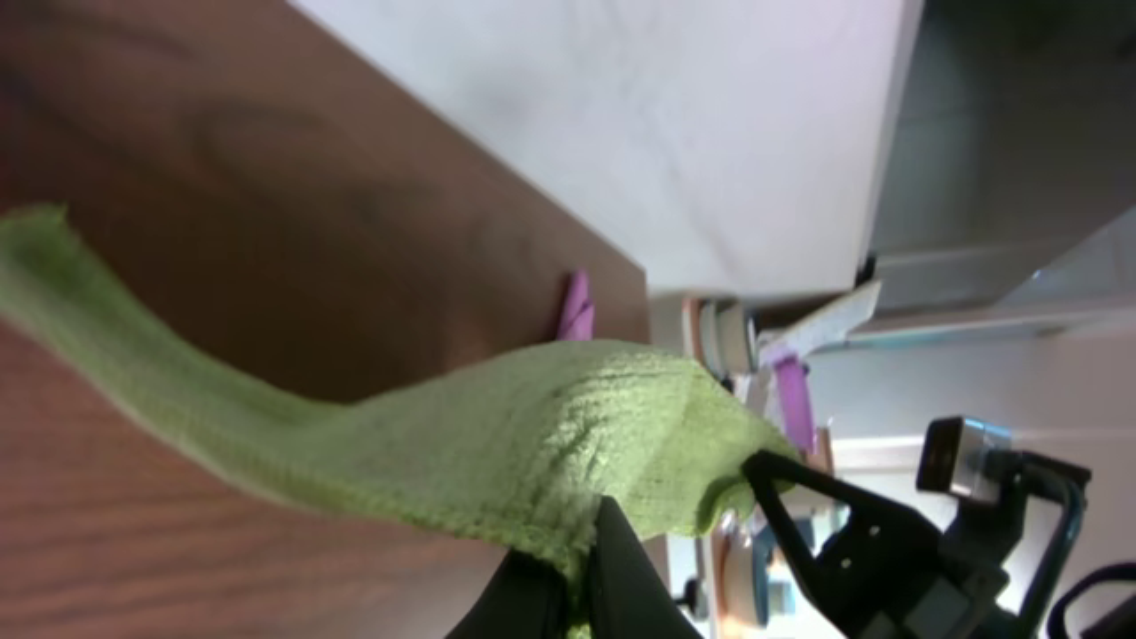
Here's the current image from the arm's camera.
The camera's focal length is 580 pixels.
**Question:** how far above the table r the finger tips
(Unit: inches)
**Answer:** To bring its tips level with the table, the hand must descend 8.7 inches.

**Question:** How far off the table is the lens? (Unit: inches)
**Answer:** The lens's height over the table is 10.3 inches.

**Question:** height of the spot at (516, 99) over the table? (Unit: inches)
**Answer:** The spot at (516, 99) is 1.8 inches above the table.

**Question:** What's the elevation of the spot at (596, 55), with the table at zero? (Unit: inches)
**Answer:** Relative to the table, the height of the spot at (596, 55) is 5.0 inches.

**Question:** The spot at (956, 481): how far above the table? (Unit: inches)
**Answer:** Relative to the table, the height of the spot at (956, 481) is 12.4 inches.

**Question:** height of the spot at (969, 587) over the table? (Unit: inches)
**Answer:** Relative to the table, the height of the spot at (969, 587) is 12.1 inches.

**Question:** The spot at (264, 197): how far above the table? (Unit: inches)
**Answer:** Measured up from the table, the spot at (264, 197) is at 0.0 inches.

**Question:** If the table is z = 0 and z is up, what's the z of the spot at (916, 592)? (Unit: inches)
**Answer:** The spot at (916, 592) is 11.3 inches above the table.

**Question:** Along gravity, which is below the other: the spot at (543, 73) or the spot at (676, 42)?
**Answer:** The one that's lower is the spot at (543, 73).

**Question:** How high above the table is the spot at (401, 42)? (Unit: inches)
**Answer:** Measured up from the table, the spot at (401, 42) is at 0.7 inches.

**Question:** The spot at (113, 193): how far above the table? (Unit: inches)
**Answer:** Measured up from the table, the spot at (113, 193) is at 0.0 inches.

